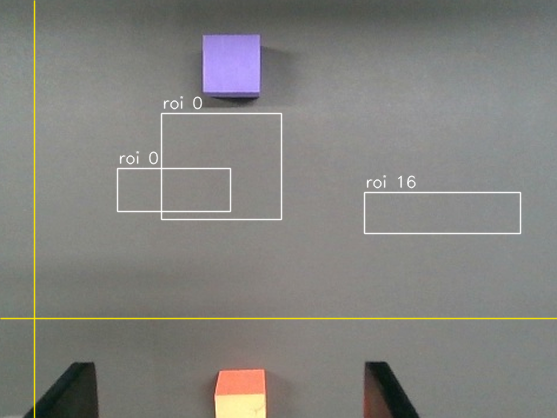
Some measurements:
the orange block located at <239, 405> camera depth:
53.9 centimetres.
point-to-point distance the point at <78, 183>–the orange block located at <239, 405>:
33.7 centimetres.
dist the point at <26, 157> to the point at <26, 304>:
19.2 centimetres.
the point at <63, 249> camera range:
56.6 centimetres.
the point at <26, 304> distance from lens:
57.4 centimetres.
